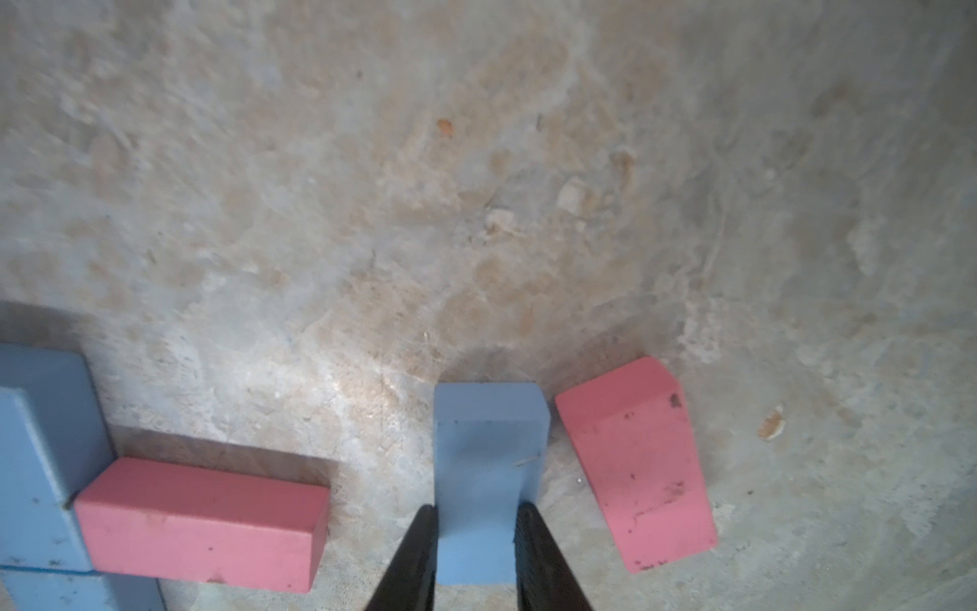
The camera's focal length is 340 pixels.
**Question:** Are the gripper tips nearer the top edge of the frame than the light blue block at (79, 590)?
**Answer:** yes

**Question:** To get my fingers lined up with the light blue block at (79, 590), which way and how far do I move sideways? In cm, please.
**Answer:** 11.9 centimeters to the left

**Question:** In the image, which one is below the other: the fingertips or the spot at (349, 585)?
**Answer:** the spot at (349, 585)

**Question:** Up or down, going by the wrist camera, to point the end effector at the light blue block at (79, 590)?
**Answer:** down

